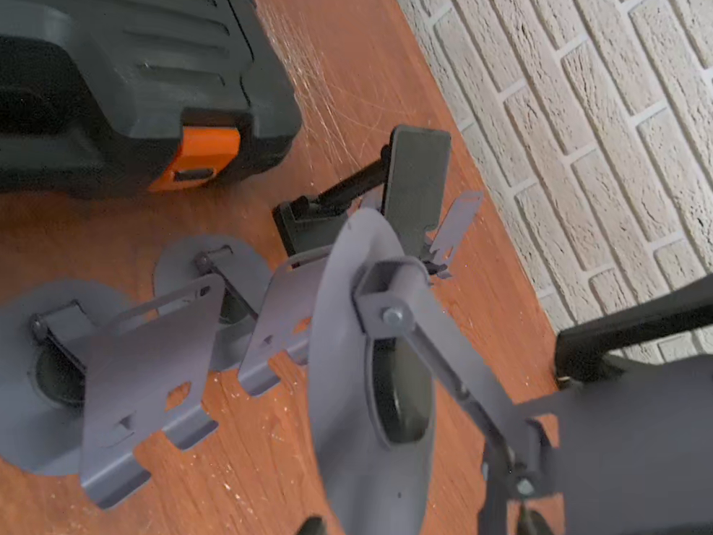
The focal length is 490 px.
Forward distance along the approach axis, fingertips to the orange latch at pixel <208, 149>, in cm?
about 20.0 centimeters
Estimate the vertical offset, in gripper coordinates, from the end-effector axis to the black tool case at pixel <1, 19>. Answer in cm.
up 7.8 centimeters
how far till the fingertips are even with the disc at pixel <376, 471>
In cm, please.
about 1.9 centimeters
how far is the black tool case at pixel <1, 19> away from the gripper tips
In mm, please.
about 245 millimeters
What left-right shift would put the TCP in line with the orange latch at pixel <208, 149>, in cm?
left 11.9 centimeters
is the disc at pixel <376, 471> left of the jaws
yes
